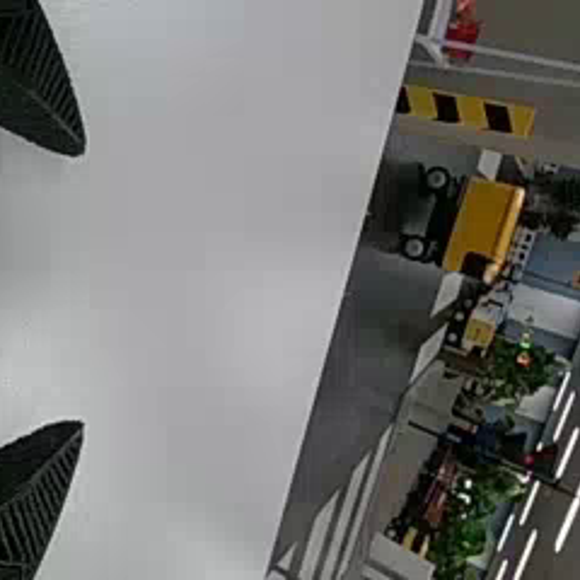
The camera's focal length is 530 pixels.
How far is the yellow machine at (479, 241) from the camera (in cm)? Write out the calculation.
Real size ≈ 67.4 cm
Opposite edges: (469, 274), (498, 185)
Size in the image = √((498 − 469)² + (274 − 185)²) = 94 px
Distance from the camera = focal length × real size ÷ size in the image = 530 × 67.4 ÷ 94 = 380.0 cm
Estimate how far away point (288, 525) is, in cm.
367.3
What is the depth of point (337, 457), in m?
4.393
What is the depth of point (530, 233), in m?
10.616
